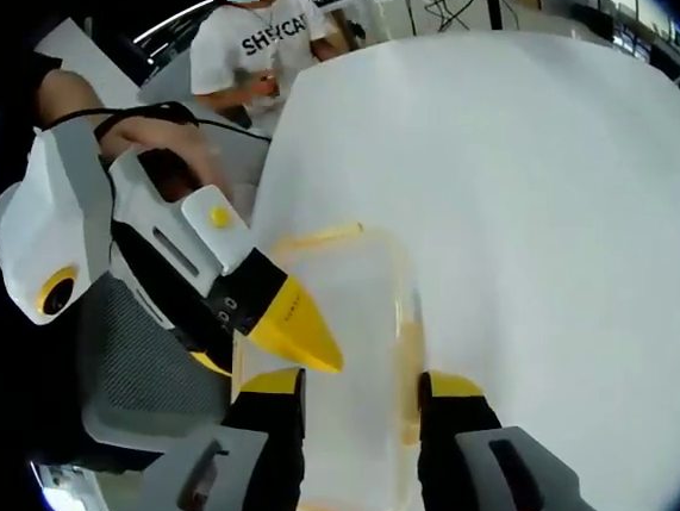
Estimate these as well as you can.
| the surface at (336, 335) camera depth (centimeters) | 21 |
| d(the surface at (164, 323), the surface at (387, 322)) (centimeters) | 16 |
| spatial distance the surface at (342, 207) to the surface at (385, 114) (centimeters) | 15 |
